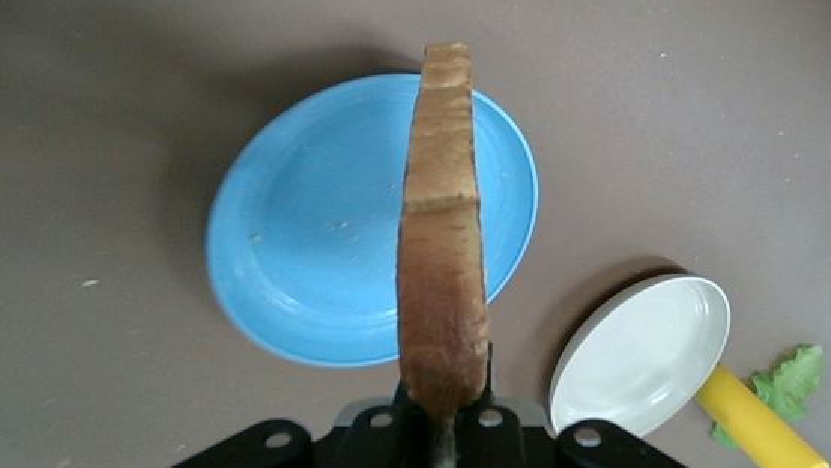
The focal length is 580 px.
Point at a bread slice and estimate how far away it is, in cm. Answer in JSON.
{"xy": [442, 306], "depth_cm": 11.0}
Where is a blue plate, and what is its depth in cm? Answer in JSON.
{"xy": [305, 215], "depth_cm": 34.3}
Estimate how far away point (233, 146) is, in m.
0.314
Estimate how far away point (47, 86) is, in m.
0.265
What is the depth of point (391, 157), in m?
0.353
